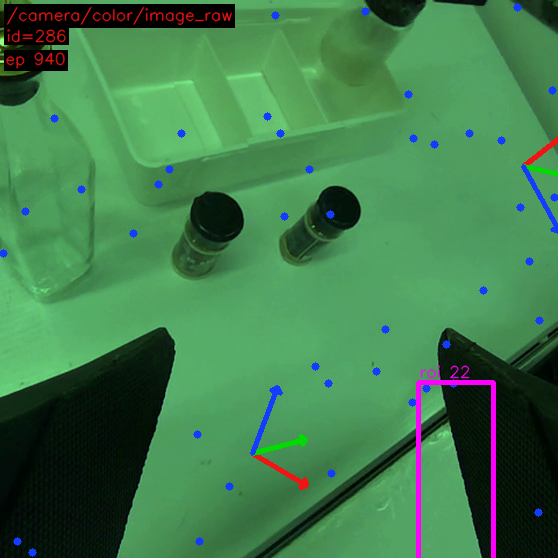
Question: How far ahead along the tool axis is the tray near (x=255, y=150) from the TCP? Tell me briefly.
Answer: Approx. 267 millimeters.

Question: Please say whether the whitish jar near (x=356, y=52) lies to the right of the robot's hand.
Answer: Yes.

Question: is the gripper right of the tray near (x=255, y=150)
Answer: Yes.

